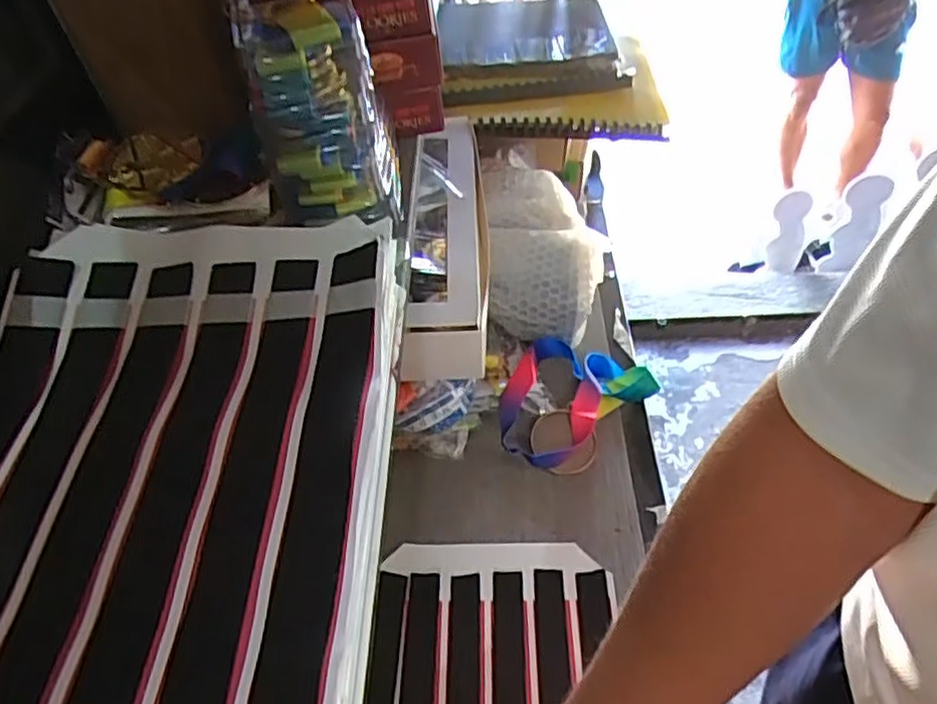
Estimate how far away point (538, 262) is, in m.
0.701
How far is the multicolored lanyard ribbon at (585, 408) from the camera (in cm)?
69.8
